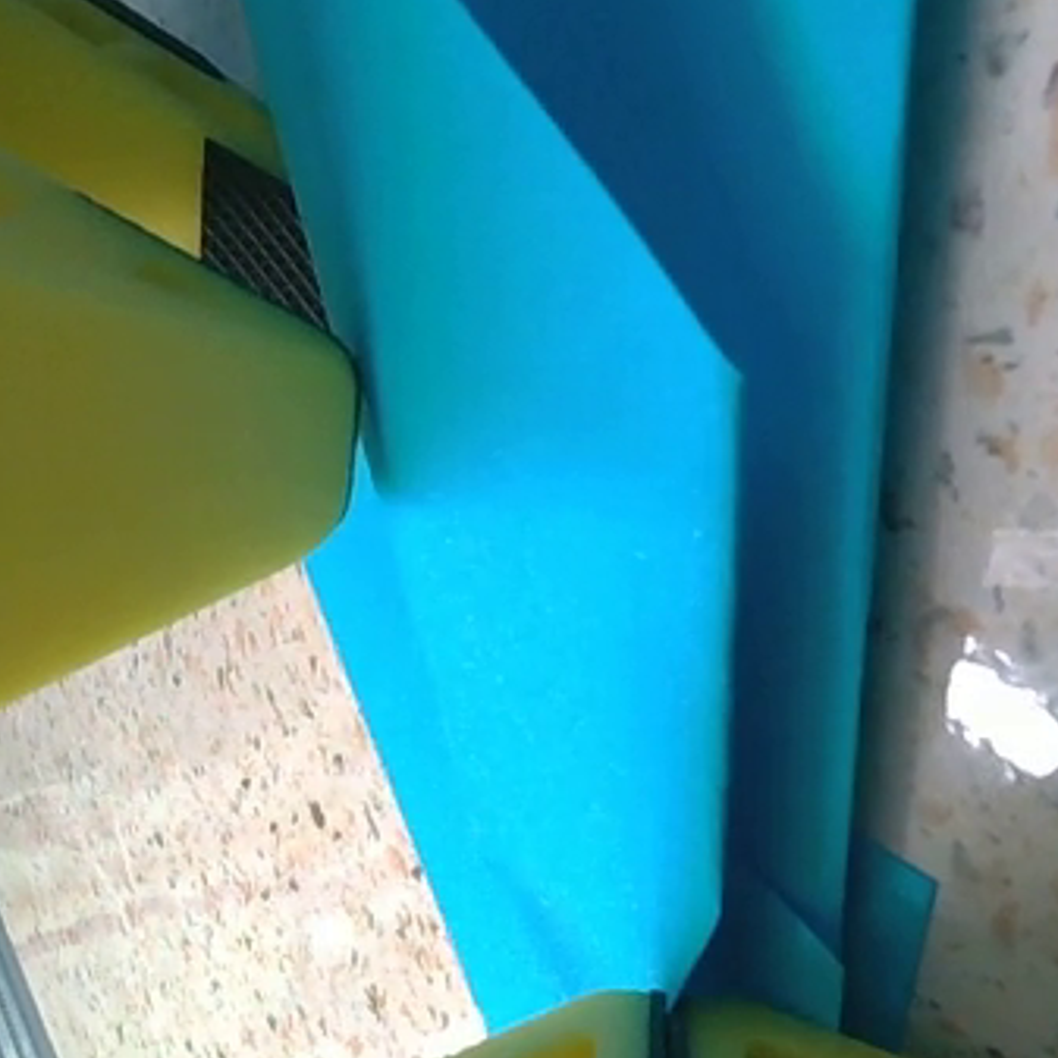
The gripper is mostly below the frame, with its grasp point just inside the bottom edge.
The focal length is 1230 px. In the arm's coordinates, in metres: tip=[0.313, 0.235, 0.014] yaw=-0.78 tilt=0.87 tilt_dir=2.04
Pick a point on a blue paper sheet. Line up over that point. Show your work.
Blue paper sheet: pixel (588, 70)
Where the gripper would land: (737, 1021)
Gap right in the picture ~ -0.004 m
Gap up in the picture ~ 0.071 m
Picture right, in the arm's axes = (cos(yaw), sin(yaw)) = (cos(-0.78), sin(-0.78)) = (0.711, -0.703)
Picture up, in the arm's axes = (-sin(yaw), cos(yaw)) = (0.703, 0.711)
Move = gap right * picture right + gap up * picture up = -0.004 * (0.711, -0.703) + 0.071 * (0.703, 0.711) = (0.047, 0.053) m
Target = tip + move = (0.313, 0.235) + (0.047, 0.053) = (0.360, 0.288) m
Distance to move = sqrt(0.047**2 + 0.053**2) = 0.071 m
Lined up before the move (within 0.02 m)? 0.071 >= 0.02, so no
